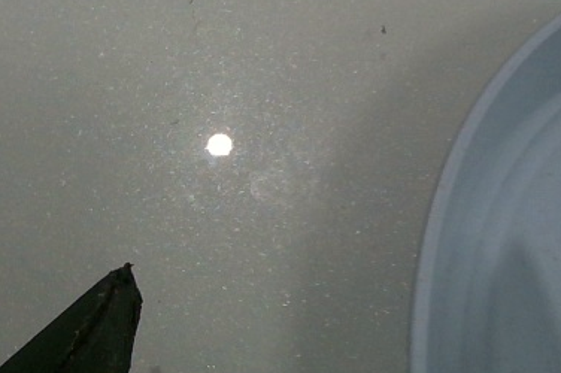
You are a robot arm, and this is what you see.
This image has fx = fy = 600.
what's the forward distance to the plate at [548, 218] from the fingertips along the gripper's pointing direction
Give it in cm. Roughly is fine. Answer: ~3 cm.
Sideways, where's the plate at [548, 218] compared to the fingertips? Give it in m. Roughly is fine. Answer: 0.05 m right.
